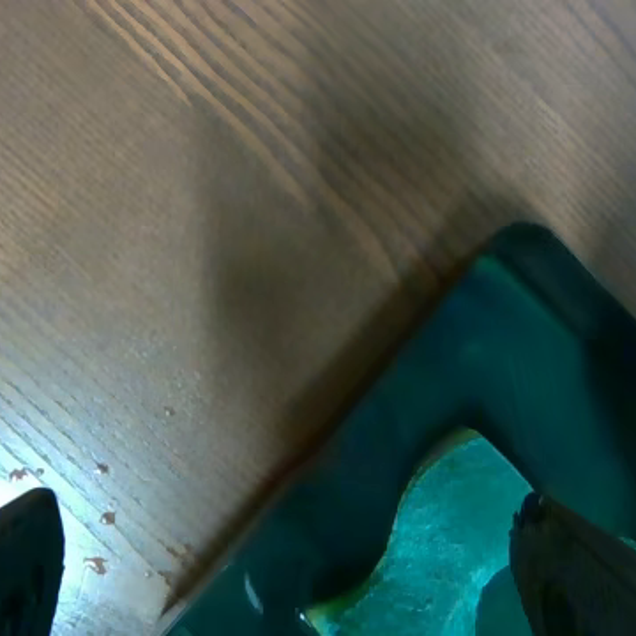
**can u tell if the green sponge at (461, 530) is left or right of gripper
Answer in a sentence.**
The answer is right.

**What's the approach-axis offset to the green sponge at (461, 530) from the fingertips? Tell me briefly.**
Something like 11.6cm.

**How much up-down offset separates the green sponge at (461, 530) from the TCP's approach line in the tool frame? Tell me briefly.**
A correction of 12.4cm down.

